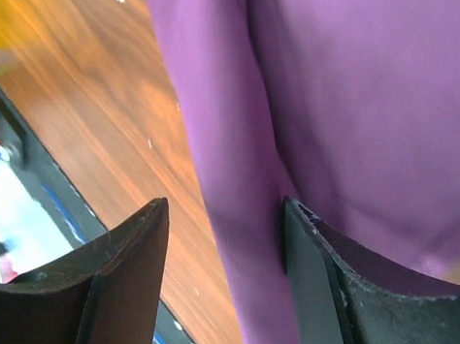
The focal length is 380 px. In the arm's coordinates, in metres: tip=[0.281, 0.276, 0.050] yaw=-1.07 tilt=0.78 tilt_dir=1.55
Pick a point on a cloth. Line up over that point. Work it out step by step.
Cloth: at (347, 56)
Where the gripper would land: (223, 205)
Error right in the picture ≈ 0.026 m
Error up in the picture ≈ 0.055 m
Picture right, in the arm's axes = (cos(yaw), sin(yaw)) = (cos(-1.07), sin(-1.07)) = (0.480, -0.877)
Picture up, in the arm's axes = (-sin(yaw), cos(yaw)) = (0.877, 0.480)
Move = error right * picture right + error up * picture up = 0.026 * (0.480, -0.877) + 0.055 * (0.877, 0.480) = (0.061, 0.004) m
Goal = tip + move = (0.281, 0.276) + (0.061, 0.004) = (0.342, 0.280) m
Length of the move = sqrt(0.061^2 + 0.004^2) = 0.061 m
Lined up already (within 0.02 m)? 0.061 >= 0.02, so no
